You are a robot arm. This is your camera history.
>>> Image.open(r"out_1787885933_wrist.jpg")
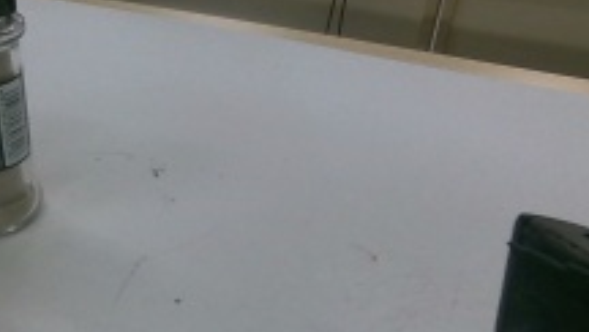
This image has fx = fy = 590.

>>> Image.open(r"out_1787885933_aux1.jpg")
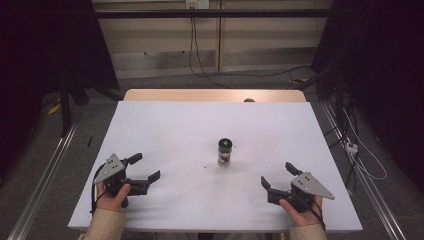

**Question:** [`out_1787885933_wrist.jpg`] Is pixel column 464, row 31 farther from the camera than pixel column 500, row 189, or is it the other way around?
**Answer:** pixel column 464, row 31

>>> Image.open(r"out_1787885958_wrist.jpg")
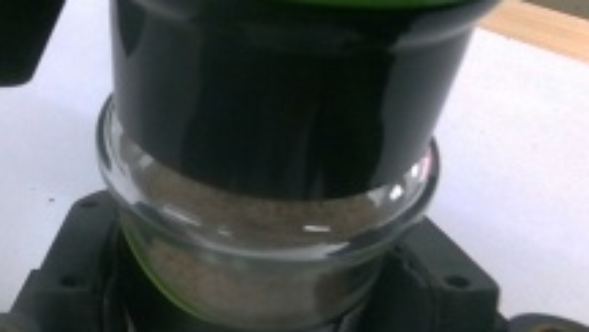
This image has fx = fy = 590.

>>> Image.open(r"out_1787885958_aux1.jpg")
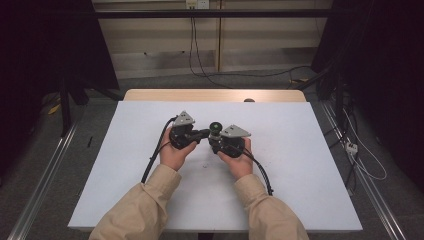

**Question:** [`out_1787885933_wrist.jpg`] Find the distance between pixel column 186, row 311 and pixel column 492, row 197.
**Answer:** approx. 0.156 m

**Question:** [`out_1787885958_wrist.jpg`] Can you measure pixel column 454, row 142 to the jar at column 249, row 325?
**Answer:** approx. 0.166 m

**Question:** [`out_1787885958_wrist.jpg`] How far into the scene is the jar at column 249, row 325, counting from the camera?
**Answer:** approx. 0.063 m

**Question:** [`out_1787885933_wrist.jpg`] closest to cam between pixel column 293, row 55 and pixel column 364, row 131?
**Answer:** pixel column 364, row 131

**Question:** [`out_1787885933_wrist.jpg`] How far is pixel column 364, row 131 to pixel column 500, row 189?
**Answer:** approx. 0.075 m

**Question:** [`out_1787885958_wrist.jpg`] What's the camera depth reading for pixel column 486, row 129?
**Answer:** approx. 0.226 m

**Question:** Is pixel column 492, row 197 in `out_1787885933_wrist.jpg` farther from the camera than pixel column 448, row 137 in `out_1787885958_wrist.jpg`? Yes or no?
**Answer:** yes

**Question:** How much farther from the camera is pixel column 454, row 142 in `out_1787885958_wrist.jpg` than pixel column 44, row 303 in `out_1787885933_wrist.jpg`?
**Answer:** 0.033 m

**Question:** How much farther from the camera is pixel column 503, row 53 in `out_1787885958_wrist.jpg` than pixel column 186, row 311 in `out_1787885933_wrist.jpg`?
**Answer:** 0.082 m

